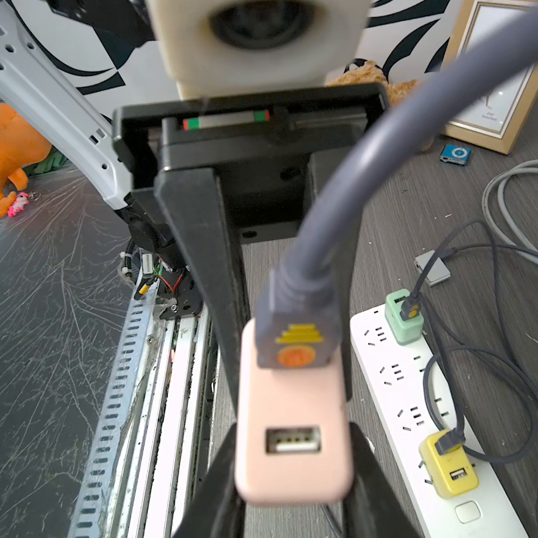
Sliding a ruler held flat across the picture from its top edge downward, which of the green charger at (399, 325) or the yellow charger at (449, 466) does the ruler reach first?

The green charger

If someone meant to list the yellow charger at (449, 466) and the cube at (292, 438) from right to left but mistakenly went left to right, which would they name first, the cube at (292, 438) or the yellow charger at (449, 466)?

The cube

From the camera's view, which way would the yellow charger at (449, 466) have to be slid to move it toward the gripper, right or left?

Left

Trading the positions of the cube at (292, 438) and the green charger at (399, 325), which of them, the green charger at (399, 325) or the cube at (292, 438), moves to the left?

The green charger

